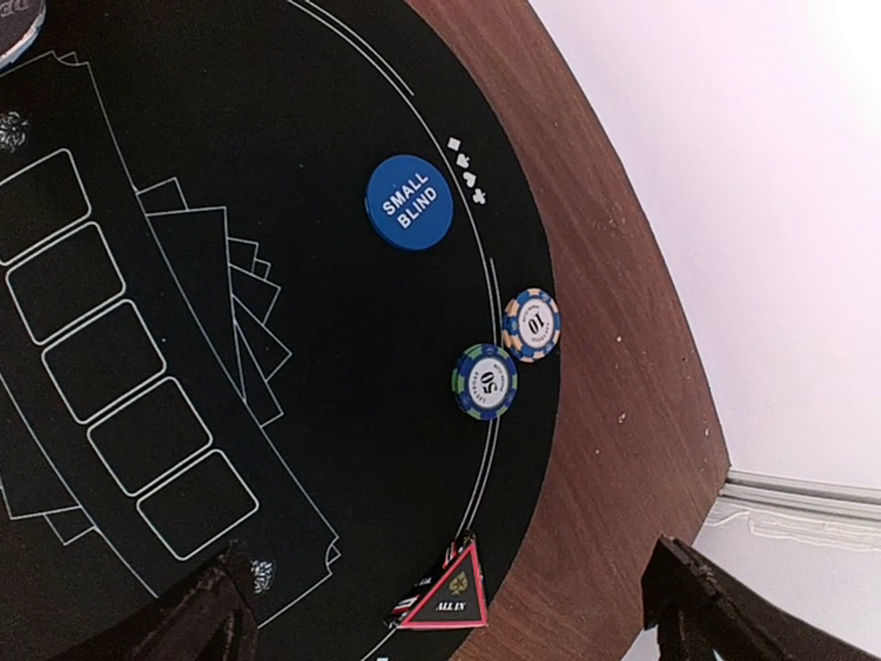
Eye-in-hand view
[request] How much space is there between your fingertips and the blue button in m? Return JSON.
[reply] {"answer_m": 0.179}
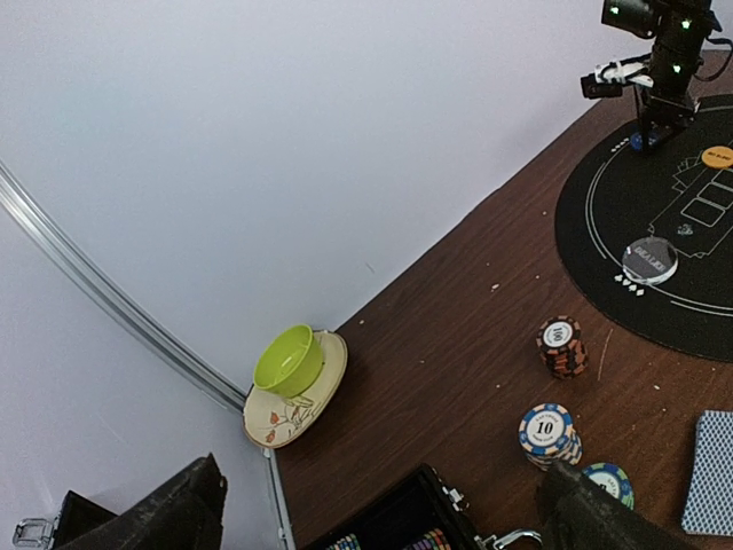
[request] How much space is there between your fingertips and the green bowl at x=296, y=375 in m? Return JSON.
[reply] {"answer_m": 0.416}
